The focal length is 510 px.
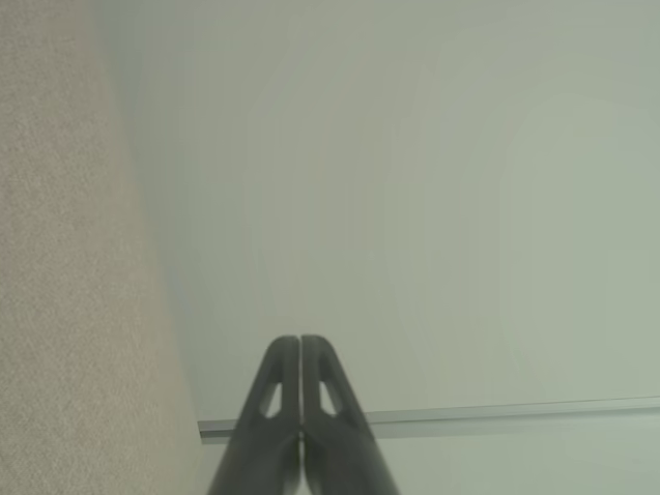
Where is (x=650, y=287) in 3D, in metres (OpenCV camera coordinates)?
(0.445, 0.056, 0.718)

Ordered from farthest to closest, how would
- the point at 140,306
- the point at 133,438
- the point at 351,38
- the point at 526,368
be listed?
the point at 526,368 → the point at 351,38 → the point at 140,306 → the point at 133,438

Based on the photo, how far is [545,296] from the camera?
718 millimetres

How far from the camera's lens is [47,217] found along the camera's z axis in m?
0.222

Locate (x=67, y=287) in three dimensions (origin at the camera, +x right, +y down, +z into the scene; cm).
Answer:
(-12.3, 1.8, 23.1)

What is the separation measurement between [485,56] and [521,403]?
50.7 centimetres

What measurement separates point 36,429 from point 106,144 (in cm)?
17.2

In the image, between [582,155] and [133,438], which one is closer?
[133,438]

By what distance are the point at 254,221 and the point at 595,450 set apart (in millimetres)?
669

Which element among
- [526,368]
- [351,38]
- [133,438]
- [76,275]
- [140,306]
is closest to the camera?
[76,275]

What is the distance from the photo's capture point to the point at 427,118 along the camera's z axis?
639 millimetres

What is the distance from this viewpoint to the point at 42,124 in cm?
23.0

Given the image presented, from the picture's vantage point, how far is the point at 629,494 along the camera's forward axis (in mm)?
847

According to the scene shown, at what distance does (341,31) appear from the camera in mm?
601

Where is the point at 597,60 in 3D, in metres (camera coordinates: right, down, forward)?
(0.306, -0.213, 0.621)

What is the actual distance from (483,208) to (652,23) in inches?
10.54

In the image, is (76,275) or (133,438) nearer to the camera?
(76,275)

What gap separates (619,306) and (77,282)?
0.725m

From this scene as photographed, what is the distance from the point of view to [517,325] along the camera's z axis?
736 millimetres

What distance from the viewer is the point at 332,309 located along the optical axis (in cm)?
72.7

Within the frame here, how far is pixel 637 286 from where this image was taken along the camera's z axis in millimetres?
717

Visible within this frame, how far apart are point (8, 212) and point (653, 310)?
800mm

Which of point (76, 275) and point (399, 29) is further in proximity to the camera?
point (399, 29)
